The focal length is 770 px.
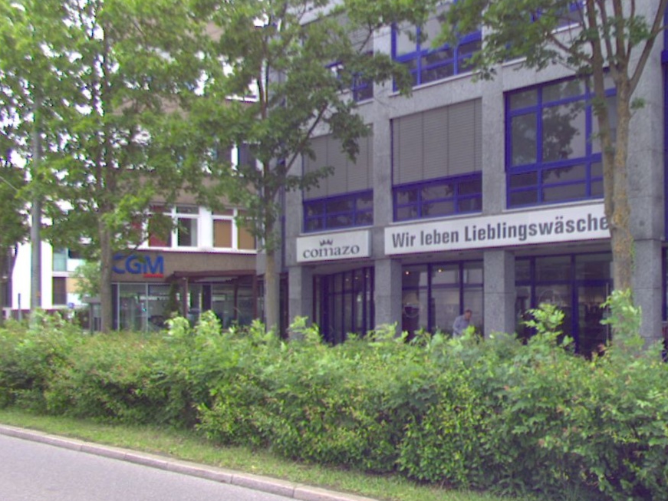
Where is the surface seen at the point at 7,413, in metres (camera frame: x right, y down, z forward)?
(-5.19, 2.56, 12.92)

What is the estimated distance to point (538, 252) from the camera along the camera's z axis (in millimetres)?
19182

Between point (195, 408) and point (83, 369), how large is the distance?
2644mm

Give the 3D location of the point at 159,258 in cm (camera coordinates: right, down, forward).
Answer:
(-727, 38, 3364)

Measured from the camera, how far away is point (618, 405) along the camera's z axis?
5.04m

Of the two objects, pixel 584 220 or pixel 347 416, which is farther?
pixel 584 220

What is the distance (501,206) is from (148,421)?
10457mm

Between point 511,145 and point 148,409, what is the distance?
1110 cm

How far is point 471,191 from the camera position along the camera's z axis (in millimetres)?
18769

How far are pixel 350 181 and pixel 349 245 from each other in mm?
1809

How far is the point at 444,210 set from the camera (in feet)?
63.7

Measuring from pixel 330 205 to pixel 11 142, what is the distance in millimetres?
12039

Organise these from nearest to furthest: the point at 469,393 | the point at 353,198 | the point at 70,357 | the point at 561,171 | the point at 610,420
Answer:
1. the point at 610,420
2. the point at 469,393
3. the point at 70,357
4. the point at 561,171
5. the point at 353,198

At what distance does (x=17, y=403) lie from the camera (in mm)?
12312

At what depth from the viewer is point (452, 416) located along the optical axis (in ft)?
20.3

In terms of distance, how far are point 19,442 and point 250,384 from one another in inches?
157

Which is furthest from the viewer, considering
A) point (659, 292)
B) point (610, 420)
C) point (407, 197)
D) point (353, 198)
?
point (353, 198)

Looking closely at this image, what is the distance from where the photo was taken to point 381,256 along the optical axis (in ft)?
68.4

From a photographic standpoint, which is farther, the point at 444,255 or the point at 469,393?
the point at 444,255

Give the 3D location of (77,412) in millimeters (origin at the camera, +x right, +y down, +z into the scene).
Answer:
(-3481, 2179, 10939)

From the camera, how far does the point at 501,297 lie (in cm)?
1780

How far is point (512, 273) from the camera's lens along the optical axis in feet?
58.9

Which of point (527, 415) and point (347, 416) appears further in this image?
point (347, 416)
